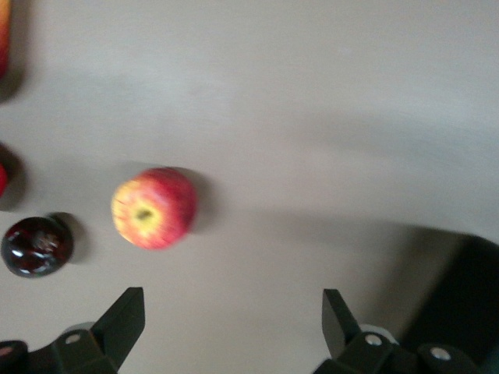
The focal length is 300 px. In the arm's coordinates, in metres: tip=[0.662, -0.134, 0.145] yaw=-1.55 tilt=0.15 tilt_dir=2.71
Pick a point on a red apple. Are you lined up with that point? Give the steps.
Red apple: at (2, 171)
Going straight down, the gripper lands at: (251, 217)
Offset right in the picture: about -0.246 m
Offset up in the picture: about 0.054 m
Picture right, in the arm's axes = (cos(yaw), sin(yaw)) = (cos(-1.55), sin(-1.55)) = (0.021, -1.000)
Picture up, in the arm's axes = (-sin(yaw), cos(yaw)) = (1.000, 0.021)
Move = offset right * picture right + offset up * picture up = -0.246 * (0.021, -1.000) + 0.054 * (1.000, 0.021) = (0.049, 0.247) m
Target = tip + move = (0.662, -0.134) + (0.049, 0.247) = (0.711, 0.113) m
Length of the move = sqrt(0.049^2 + 0.247^2) = 0.252 m
Lined up (within 0.02 m)? 0.252 >= 0.02, so no
